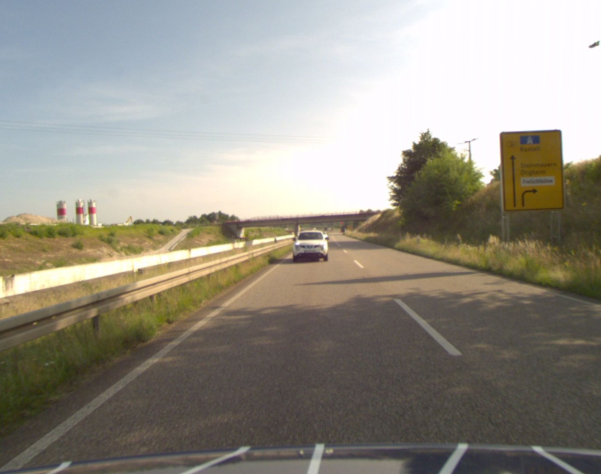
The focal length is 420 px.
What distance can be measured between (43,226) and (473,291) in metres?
85.6

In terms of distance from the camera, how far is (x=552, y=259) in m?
13.1

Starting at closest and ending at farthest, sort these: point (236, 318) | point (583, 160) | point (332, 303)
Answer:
point (236, 318), point (332, 303), point (583, 160)

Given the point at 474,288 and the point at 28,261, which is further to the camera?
the point at 28,261

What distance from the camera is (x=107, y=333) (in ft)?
21.2

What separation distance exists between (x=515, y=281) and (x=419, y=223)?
1370 inches

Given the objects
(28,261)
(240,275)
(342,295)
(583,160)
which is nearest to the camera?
(342,295)

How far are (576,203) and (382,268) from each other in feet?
32.3

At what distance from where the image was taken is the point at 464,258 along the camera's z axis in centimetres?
1696

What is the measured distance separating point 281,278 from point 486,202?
21.3 metres

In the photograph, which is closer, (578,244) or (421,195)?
(578,244)

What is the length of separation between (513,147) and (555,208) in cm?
285

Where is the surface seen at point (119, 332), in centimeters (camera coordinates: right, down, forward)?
(-264, 141, 638)

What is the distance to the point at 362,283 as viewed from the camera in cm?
1287

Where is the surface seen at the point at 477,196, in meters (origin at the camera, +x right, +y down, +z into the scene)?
(15.91, -3.61, 37.00)

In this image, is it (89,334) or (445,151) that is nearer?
(89,334)

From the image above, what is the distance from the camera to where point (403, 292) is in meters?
10.8

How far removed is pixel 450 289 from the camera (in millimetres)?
11157

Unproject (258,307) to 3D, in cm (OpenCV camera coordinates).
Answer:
(-88, 156, 938)

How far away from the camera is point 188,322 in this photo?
8111 millimetres

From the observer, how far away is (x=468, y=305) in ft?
29.1

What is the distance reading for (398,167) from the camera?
55512mm

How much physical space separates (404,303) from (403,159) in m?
48.9
